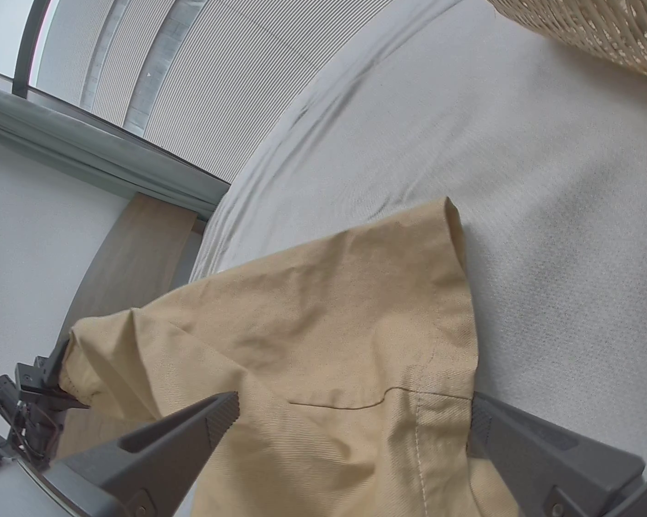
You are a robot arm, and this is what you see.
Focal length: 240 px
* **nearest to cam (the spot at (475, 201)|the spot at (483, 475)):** the spot at (483, 475)
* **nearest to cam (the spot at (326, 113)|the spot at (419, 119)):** the spot at (419, 119)
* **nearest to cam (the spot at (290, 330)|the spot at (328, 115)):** the spot at (290, 330)
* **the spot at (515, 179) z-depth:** 98 millimetres
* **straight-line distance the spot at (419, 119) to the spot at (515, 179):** 119 millimetres
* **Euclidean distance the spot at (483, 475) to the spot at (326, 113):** 499 millimetres
